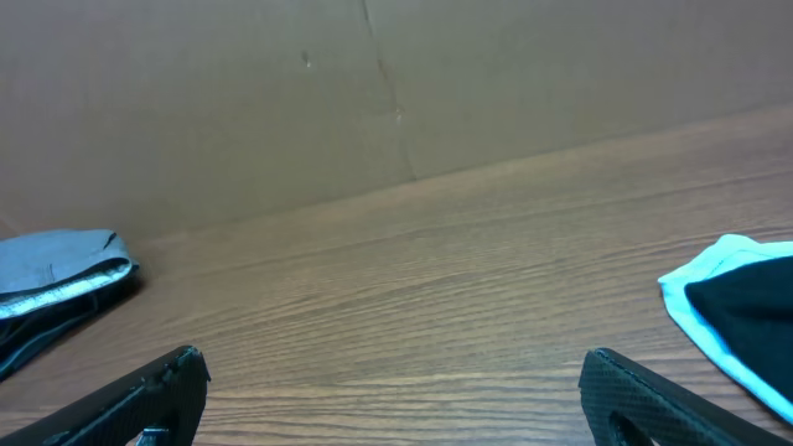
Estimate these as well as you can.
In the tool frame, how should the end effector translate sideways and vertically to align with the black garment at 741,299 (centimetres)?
To center the black garment at 741,299 on the tool axis, the gripper moves 22.9 centimetres to the right and 8.5 centimetres down.
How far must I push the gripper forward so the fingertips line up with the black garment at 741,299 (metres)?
The black garment at 741,299: 0.147 metres.
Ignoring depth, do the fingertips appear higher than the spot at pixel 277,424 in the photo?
Yes.
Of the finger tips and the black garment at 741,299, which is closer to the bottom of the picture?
The finger tips are nearer the bottom of the picture than the black garment at 741,299.
